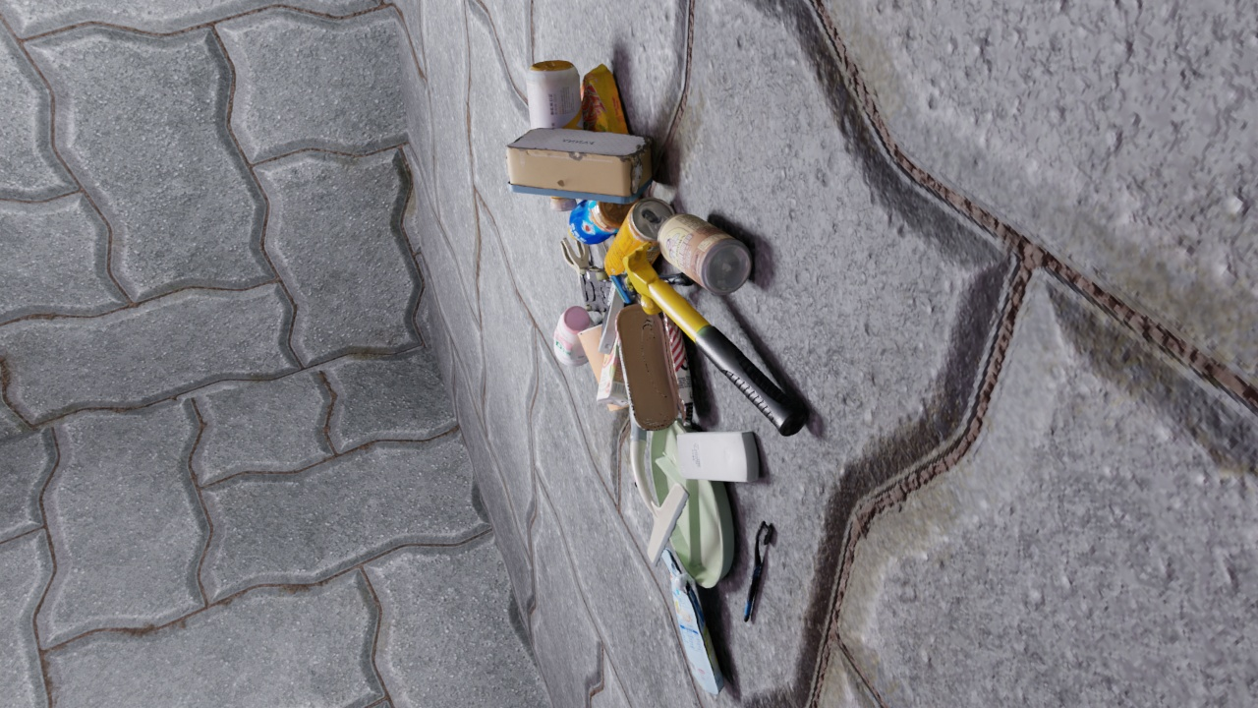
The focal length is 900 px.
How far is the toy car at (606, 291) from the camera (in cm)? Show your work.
Edge pixels: (582, 293), (634, 293)
True size ≈ 7.7 cm
Size in pixels = 634 - 582 = 52 px
Distance from the camera = focal length * true size / size in pixels = 900 * 7.7 / 52 = 133.3 cm
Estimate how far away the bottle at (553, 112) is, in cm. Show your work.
Edge pixels: (551, 60), (562, 212)
True size ≈ 19.7 cm
Size in pixels = sqrt((562 - 551)^2 + (212 - 60)^2) = 152 px
Distance from the camera = focal length * true size / size in pixels = 900 * 19.7 / 152 = 116.6 cm
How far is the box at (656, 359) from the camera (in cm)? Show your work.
Edge pixels: (638, 305), (645, 430)
True size ≈ 15.6 cm
Size in pixels = sqrt((645 - 638)^2 + (430 - 305)^2) = 125 px
Distance from the camera = focal length * true size / size in pixels = 900 * 15.6 / 125 = 112.3 cm
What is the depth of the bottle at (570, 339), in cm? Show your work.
Edge pixels: (577, 305), (567, 366)
True size ≈ 9.6 cm
Size in pixels = sqrt((577 - 567)^2 + (366 - 305)^2) = 62 px
Distance from the camera = focal length * true size / size in pixels = 900 * 9.6 / 62 = 139.4 cm
